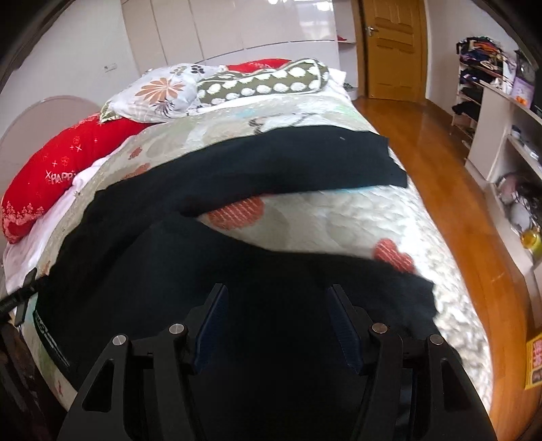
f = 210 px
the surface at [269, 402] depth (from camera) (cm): 9.7
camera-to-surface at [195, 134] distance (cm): 39.4
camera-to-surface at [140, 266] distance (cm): 15.6
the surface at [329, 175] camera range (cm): 20.7
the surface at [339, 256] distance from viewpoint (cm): 15.2
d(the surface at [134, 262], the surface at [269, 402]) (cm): 16.2
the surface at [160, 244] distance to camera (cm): 16.4
